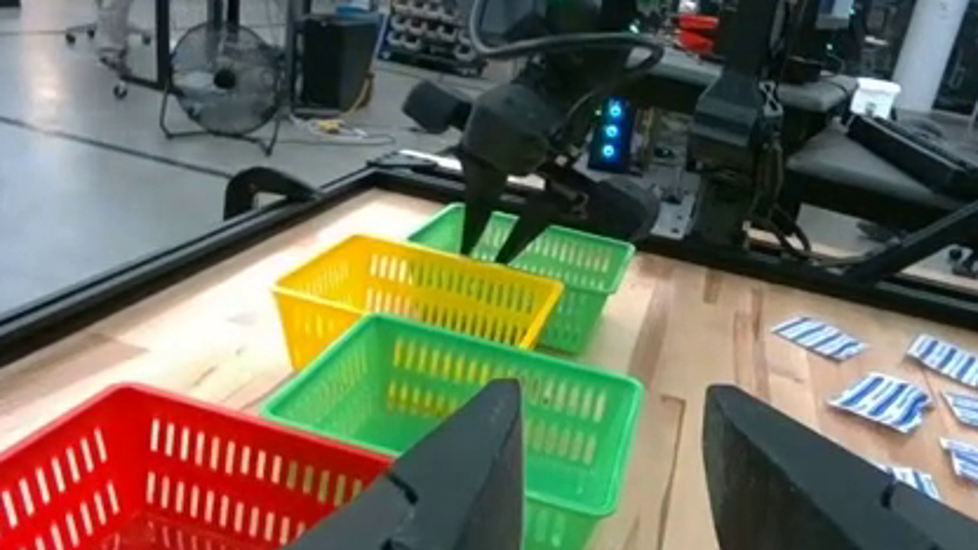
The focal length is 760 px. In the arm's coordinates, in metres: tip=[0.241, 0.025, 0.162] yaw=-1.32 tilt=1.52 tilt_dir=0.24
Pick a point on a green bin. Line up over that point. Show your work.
Green bin: pixel (400, 370)
Where the gripper would land: below the picture
Offset right in the picture ~ -0.071 m
Offset up in the picture ~ 0.282 m
Picture right, in the arm's axes = (cos(yaw), sin(yaw)) = (cos(-1.32), sin(-1.32)) = (0.248, -0.969)
Picture up, in the arm's axes = (-sin(yaw), cos(yaw)) = (0.969, 0.248)
Move = offset right * picture right + offset up * picture up = -0.071 * (0.248, -0.969) + 0.282 * (0.969, 0.248) = (0.256, 0.139) m
New position = tip + move = (0.241, 0.025) + (0.256, 0.139) = (0.497, 0.164) m
Distance to move = sqrt(0.256**2 + 0.139**2) = 0.291 m
Lined up before moving (within 0.02 m)? 0.291 >= 0.02, so no
